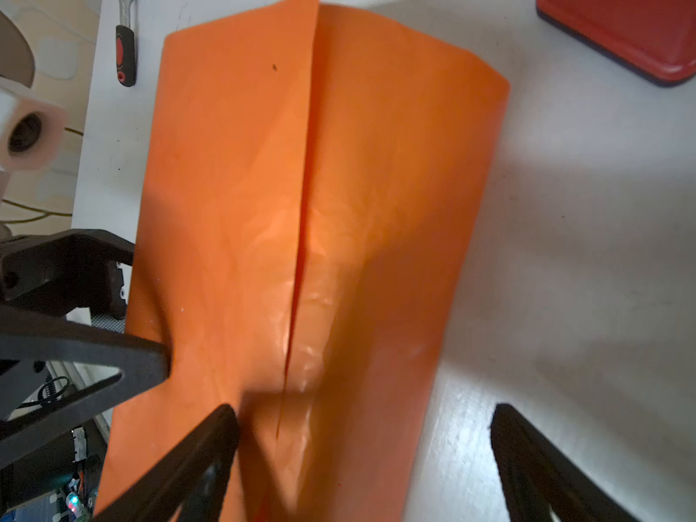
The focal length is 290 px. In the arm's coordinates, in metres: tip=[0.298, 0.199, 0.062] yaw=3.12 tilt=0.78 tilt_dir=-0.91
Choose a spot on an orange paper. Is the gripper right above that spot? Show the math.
Orange paper: pixel (327, 120)
Spot straight below the gripper: (361, 420)
Error right in the picture ≈ 0.008 m (measured parallel to the ground, though from here the point appears left of the landing spot)
Error up in the picture ≈ 0.080 m
Picture right, in the arm's axes = (cos(yaw), sin(yaw)) = (cos(3.12), sin(3.12)) = (-1.000, 0.022)
Picture up, in the arm's axes = (-sin(yaw), cos(yaw)) = (-0.022, -1.000)
Move = error right · picture right + error up · picture up = 0.008 · (-1.000, 0.022) + 0.080 · (-0.022, -1.000) = (-0.010, -0.080) m
New position = tip + move = (0.298, 0.199) + (-0.010, -0.080) = (0.288, 0.119) m
Length of the move = √((-0.010)² + (-0.080)²) = 0.081 m
Lined up (within 0.02 m)? 0.081 ≥ 0.02, so no
